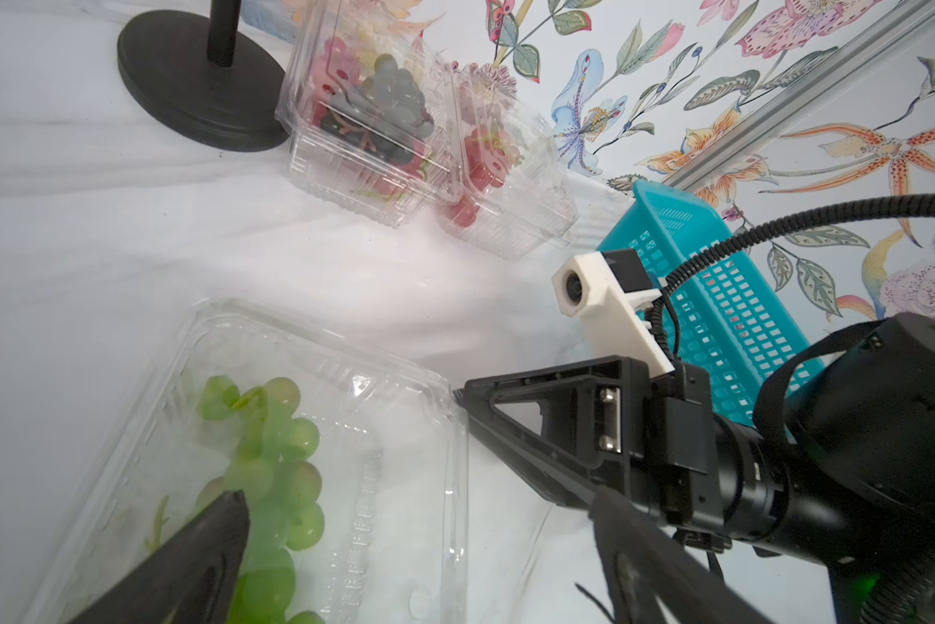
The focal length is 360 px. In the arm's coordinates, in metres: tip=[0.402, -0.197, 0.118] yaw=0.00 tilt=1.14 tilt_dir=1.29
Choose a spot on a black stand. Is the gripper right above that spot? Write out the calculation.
Black stand: pixel (201, 76)
Spot straight below the gripper: (324, 532)
Error right in the picture ≈ -0.122 m
Error up in the picture ≈ 0.242 m
Picture right, in the arm's axes = (cos(yaw), sin(yaw)) = (cos(0.00), sin(0.00)) = (1.000, 0.000)
Picture up, in the arm's axes = (-sin(yaw), cos(yaw)) = (0.000, 1.000)
Move = error right · picture right + error up · picture up = -0.122 · (1.000, 0.000) + 0.242 · (0.000, 1.000) = (-0.122, 0.242) m
Target = tip + move = (0.402, -0.197) + (-0.122, 0.242) = (0.280, 0.045) m
Distance to move = √((-0.122)² + 0.242²) = 0.271 m
Lined up (within 0.02 m)? 0.271 ≥ 0.02, so no
